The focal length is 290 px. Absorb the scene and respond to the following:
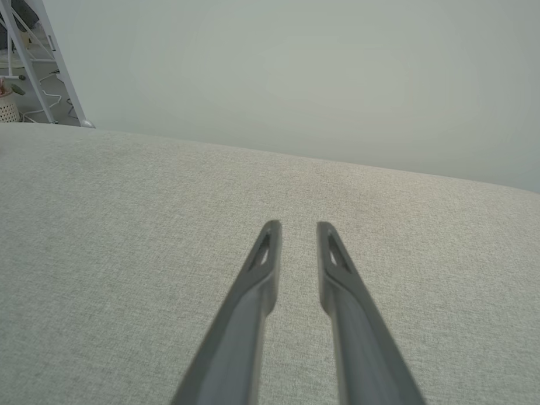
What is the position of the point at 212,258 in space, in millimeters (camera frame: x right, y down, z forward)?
(-54, 53, 275)

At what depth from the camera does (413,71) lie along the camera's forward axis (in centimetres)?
50.5

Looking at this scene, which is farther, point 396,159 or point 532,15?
point 396,159

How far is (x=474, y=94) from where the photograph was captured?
1.621ft

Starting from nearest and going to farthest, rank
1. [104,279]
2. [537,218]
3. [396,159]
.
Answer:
[104,279], [537,218], [396,159]

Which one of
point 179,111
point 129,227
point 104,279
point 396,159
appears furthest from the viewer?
point 179,111

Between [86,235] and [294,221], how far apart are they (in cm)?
21.2

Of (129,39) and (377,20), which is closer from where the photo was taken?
(377,20)

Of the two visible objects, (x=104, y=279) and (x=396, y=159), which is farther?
(x=396, y=159)

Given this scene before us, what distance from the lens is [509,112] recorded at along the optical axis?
1.614 ft

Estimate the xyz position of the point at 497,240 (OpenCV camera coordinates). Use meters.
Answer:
(0.257, 0.043, 0.306)

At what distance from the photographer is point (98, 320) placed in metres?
0.229

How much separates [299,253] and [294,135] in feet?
1.394

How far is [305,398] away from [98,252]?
0.222m

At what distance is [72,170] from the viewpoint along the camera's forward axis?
0.390 m

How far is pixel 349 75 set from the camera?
0.542 metres

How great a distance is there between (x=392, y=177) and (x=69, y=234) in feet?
1.341

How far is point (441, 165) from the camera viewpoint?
23.19 inches

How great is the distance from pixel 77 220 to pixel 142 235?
0.253 ft

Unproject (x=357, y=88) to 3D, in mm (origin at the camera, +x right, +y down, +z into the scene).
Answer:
(172, -223, 553)

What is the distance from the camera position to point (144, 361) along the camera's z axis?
0.207 metres

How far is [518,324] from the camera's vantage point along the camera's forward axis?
226 millimetres

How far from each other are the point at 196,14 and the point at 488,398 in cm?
69.5
